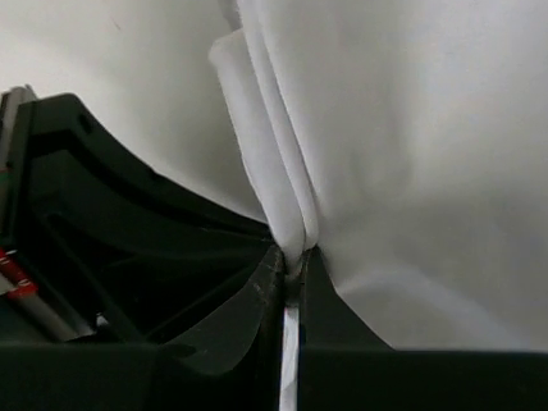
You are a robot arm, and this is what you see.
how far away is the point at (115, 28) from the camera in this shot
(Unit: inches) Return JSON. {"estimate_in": 9.0}
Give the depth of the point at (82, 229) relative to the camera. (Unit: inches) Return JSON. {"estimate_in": 5.5}
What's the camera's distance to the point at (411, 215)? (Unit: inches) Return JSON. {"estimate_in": 6.1}
